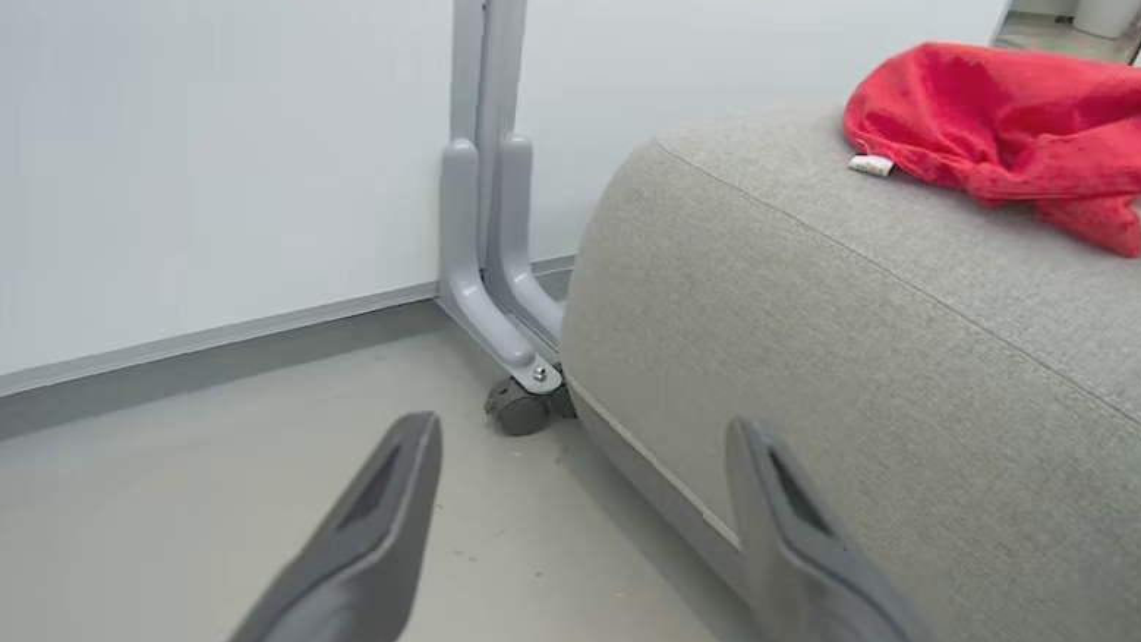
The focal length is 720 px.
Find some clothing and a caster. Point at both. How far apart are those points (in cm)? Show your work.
Clothing: at (1067, 134), depth ~ 39.9 cm
Caster: at (513, 405), depth ~ 71.0 cm
Offset in the image plane ~ 37.0 cm
Depth offset = 71.0 - 39.9 = 31.1 cm
Total distance = sqrt(offset in the image plane**2 + depth offset**2) = sqrt(37.0**2 + 31.1**2) = 48.3 cm
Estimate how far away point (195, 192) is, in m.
0.595
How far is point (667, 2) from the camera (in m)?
0.764
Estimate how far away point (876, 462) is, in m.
0.400
